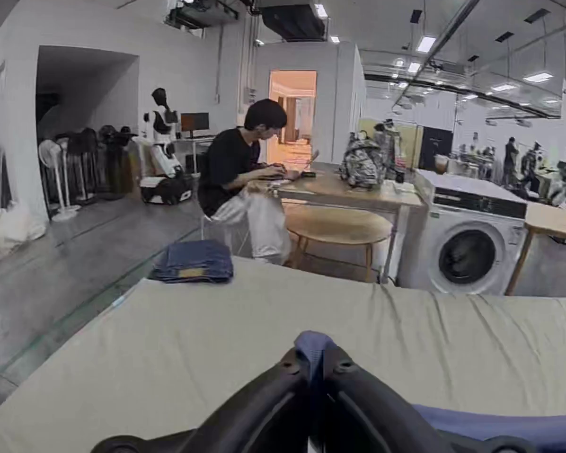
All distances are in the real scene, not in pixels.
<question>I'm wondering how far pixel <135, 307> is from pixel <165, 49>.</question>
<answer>My estimate is 5.30 m.</answer>
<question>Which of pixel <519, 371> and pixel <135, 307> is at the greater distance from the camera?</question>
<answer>Pixel <135, 307> sits farther back.</answer>
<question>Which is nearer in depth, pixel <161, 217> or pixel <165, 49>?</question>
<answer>Pixel <161, 217>, by the look of it.</answer>
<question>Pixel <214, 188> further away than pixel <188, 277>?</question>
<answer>yes</answer>
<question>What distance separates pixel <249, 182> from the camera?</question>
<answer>It's about 1.52 m away.</answer>
